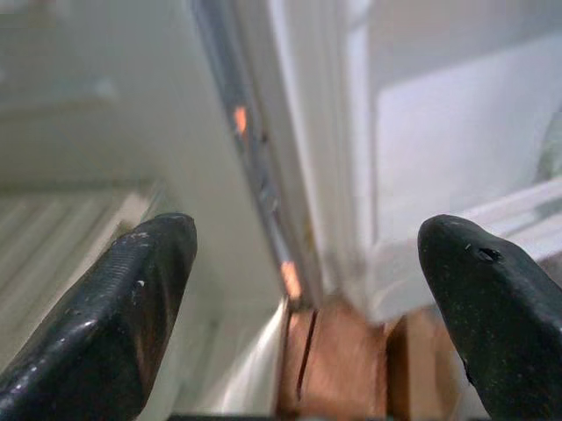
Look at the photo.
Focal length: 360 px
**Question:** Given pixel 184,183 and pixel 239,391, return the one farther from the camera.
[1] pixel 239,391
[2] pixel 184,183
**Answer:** [1] pixel 239,391

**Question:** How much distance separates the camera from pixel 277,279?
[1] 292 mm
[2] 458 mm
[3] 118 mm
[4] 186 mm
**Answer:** [2] 458 mm

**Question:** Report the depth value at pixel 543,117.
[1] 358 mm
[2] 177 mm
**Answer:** [1] 358 mm

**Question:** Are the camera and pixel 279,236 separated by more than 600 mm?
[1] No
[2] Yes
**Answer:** [1] No

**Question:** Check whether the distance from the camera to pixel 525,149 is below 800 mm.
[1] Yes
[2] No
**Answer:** [1] Yes

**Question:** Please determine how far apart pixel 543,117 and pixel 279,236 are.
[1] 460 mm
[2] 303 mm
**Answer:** [2] 303 mm

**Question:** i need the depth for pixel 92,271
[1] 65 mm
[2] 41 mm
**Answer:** [1] 65 mm

